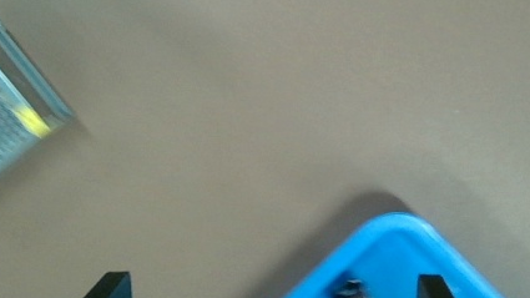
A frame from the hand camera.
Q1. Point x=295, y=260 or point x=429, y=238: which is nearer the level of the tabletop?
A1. Point x=295, y=260

